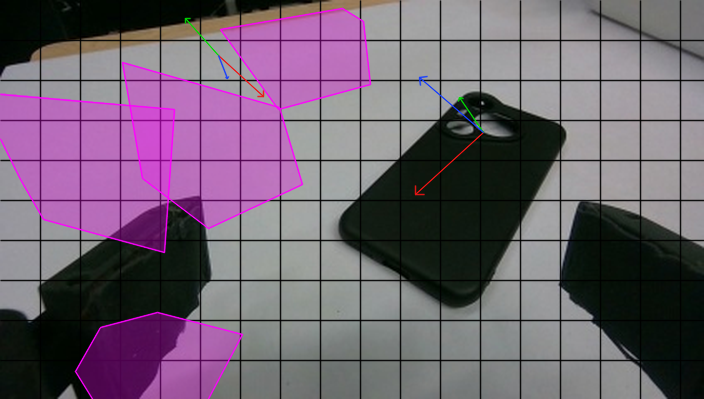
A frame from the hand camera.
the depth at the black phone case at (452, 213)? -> 0.188 m
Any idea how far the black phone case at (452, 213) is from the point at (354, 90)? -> 0.150 m
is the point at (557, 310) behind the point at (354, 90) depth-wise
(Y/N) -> N
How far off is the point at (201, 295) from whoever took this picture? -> 0.166 m
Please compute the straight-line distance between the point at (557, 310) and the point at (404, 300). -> 0.069 m
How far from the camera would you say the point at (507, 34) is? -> 0.372 m
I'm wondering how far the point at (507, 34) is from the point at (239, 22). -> 0.305 m
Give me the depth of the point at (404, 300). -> 0.165 m
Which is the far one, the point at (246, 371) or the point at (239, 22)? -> the point at (239, 22)
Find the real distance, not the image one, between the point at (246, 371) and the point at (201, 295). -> 0.043 m
